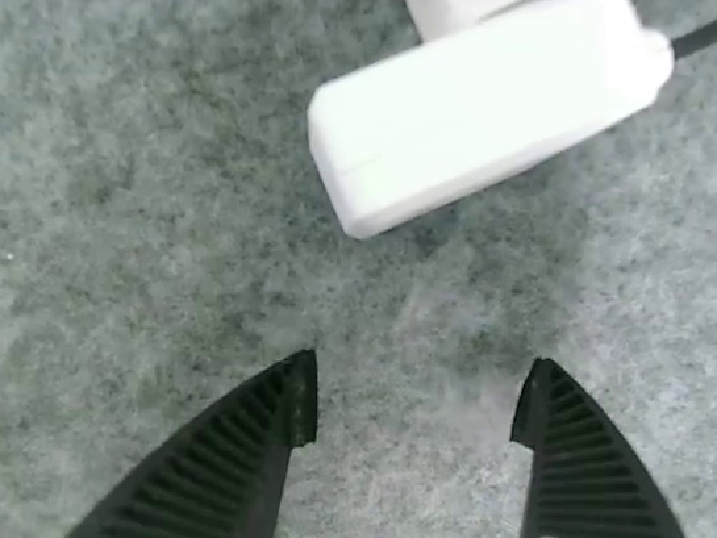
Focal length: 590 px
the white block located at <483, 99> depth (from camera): 8.2 cm.
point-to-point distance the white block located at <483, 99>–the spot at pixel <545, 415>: 5.7 cm.
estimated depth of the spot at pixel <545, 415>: 10.6 cm.
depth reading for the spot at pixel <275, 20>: 11.0 cm.
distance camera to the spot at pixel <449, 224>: 12.0 cm.
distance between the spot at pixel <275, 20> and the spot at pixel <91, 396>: 8.7 cm.
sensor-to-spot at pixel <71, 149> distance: 11.6 cm.
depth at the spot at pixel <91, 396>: 13.0 cm.
